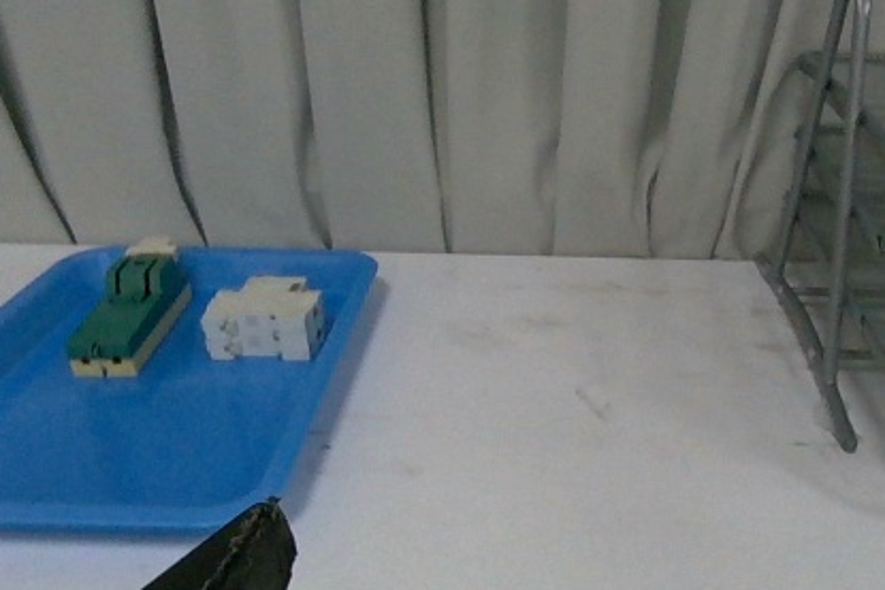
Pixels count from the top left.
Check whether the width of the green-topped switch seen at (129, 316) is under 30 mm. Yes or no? no
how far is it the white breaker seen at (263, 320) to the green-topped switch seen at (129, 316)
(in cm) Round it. 10
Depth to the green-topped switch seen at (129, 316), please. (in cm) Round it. 61
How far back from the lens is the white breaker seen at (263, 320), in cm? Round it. 60
